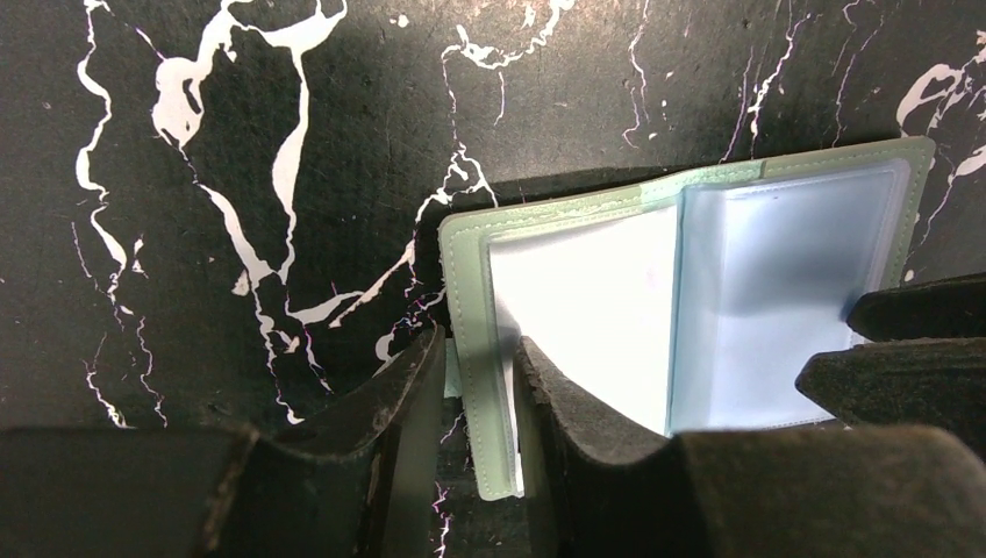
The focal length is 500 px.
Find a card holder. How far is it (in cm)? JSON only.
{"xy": [563, 266], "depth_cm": 14.9}
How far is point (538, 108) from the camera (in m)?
0.137
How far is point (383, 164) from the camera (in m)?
0.135
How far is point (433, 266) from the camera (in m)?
0.150
